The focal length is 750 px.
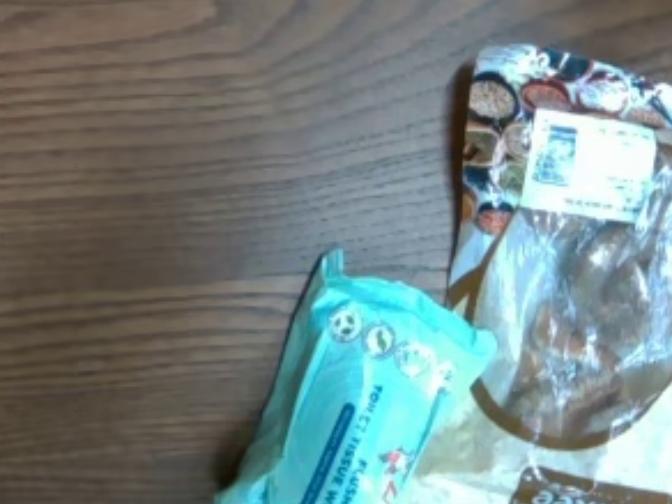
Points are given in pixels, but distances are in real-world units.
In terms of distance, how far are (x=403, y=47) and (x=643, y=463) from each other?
195mm

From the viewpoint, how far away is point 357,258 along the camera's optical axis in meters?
0.321

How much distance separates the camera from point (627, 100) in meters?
0.304

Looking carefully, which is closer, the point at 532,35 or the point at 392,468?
the point at 392,468

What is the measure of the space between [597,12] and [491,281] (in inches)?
5.17

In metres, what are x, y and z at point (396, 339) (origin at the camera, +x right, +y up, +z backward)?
(0.024, -0.035, -0.299)

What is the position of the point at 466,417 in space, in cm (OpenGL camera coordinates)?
(5.2, -6.6, -30.5)

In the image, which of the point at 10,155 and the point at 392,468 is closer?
the point at 392,468

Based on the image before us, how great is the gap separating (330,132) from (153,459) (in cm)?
15.7

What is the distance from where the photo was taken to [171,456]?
313 millimetres

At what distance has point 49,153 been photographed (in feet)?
1.025

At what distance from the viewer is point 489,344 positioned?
1.021 feet

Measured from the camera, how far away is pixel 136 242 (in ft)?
1.031

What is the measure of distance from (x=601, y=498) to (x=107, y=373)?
20.4 centimetres

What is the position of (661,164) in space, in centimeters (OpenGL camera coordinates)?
(12.9, 3.5, -30.2)

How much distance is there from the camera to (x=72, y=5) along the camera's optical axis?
31.5 cm

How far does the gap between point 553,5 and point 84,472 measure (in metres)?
0.286

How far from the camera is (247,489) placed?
11.31 inches

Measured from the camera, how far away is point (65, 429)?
310 mm

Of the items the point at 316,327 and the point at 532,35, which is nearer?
the point at 316,327

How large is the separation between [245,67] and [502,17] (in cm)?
11.6
